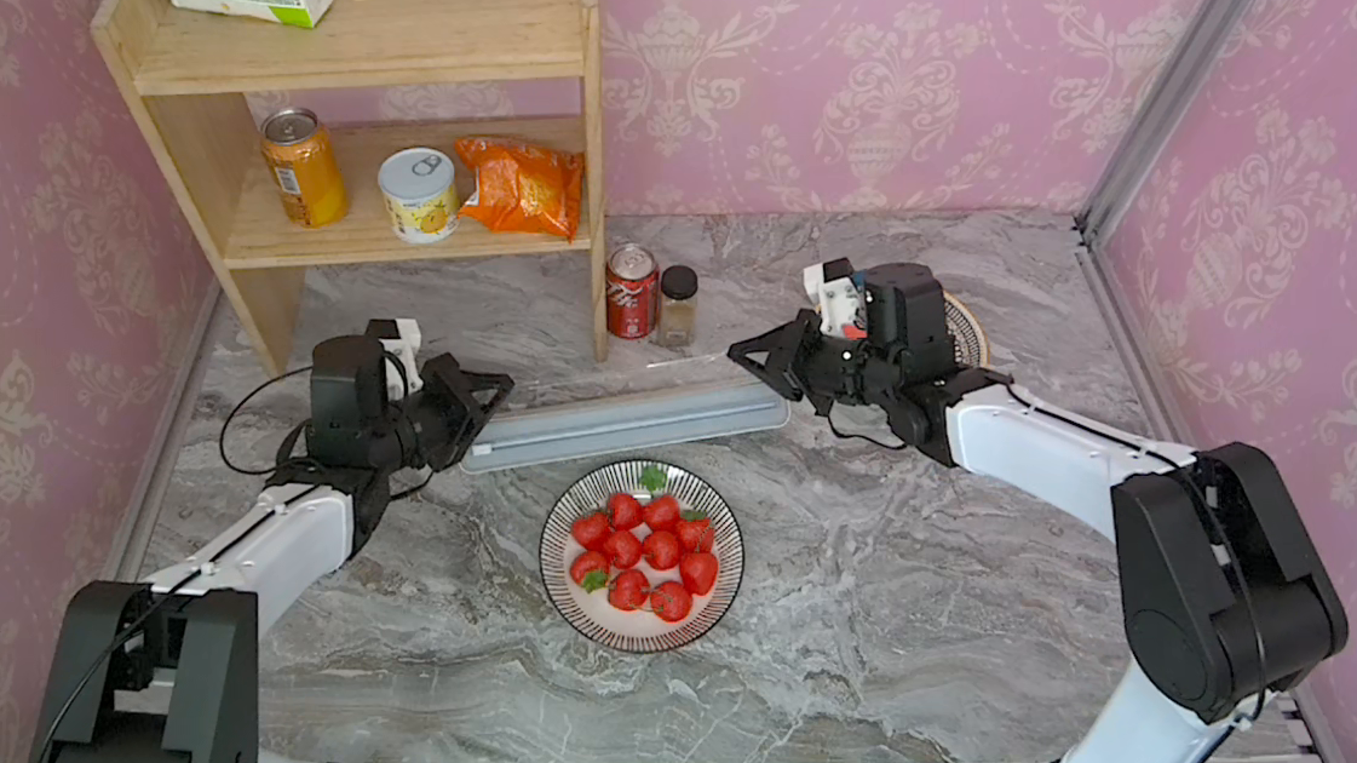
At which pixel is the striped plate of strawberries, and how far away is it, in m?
(594, 617), 0.872 m
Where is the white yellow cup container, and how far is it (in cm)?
(421, 190), 88.0 cm
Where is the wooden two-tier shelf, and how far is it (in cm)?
(190, 95), 74.1 cm
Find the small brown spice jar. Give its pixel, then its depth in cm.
(679, 284), 103.8 cm
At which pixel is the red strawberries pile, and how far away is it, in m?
(660, 554), 0.893 m
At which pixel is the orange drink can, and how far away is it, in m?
(306, 161), 0.850 m
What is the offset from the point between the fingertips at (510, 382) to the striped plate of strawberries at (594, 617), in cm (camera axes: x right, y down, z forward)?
8.5, 22.6, -2.1
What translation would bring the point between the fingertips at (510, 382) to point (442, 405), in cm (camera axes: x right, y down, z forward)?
-4.9, 1.3, -9.2
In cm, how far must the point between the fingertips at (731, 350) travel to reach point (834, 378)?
13.1
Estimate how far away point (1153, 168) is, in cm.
115.4
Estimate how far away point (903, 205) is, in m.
1.255
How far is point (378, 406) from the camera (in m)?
0.730
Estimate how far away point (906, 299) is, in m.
0.725
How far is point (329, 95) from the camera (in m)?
1.109
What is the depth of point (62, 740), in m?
0.440
